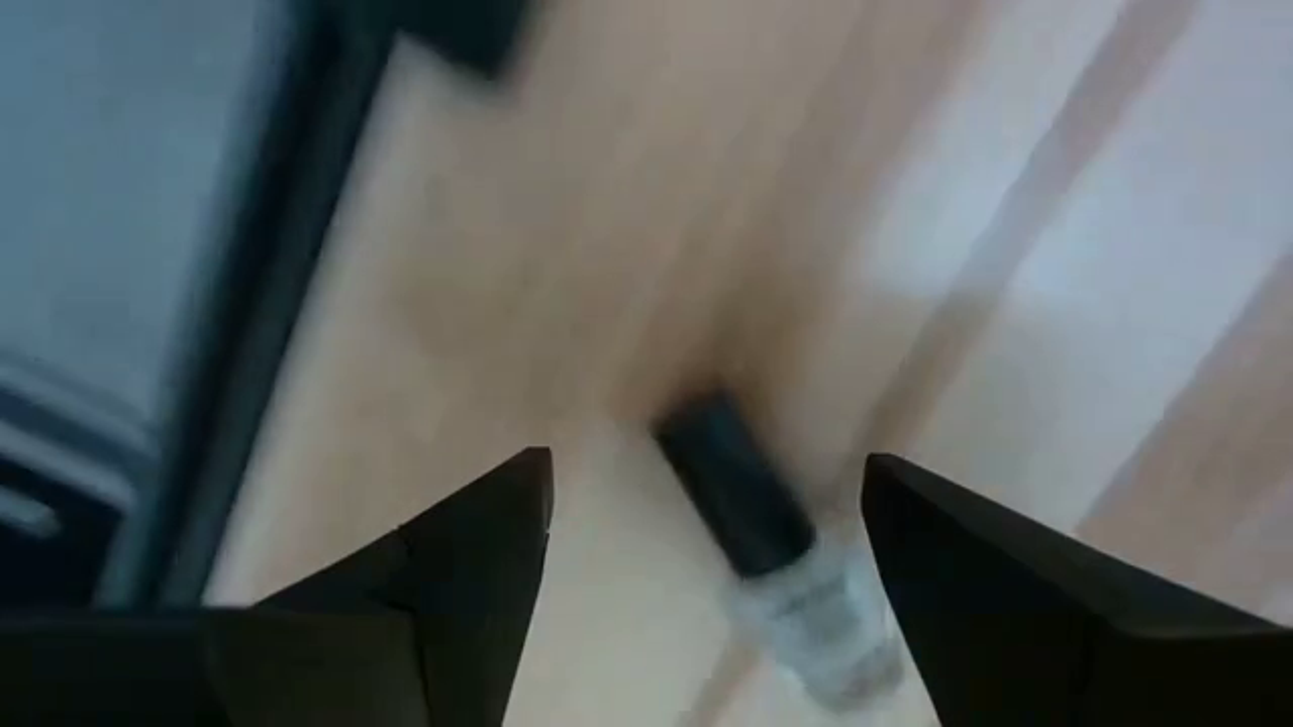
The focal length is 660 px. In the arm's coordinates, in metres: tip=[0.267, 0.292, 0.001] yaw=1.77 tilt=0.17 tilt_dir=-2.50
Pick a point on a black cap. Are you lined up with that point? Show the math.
Black cap: pixel (768, 546)
Spot straight below the gripper: (705, 443)
Gap right in the picture ~ 0.012 m
Gap up in the picture ~ -0.021 m
Picture right, in the arm's axes = (cos(yaw), sin(yaw)) = (cos(1.77), sin(1.77)) = (-0.198, 0.980)
Picture up, in the arm's axes = (-sin(yaw), cos(yaw)) = (-0.980, -0.198)
Move = gap right * picture right + gap up * picture up = 0.012 * (-0.198, 0.980) + (-0.021) * (-0.980, -0.198) = (0.018, 0.016) m
New position = tip + move = (0.267, 0.292) + (0.018, 0.016) = (0.285, 0.308) m
Distance to move = sqrt(0.018**2 + 0.016**2) = 0.024 m
Lined up (within 0.02 m)? 0.024 >= 0.02, so no
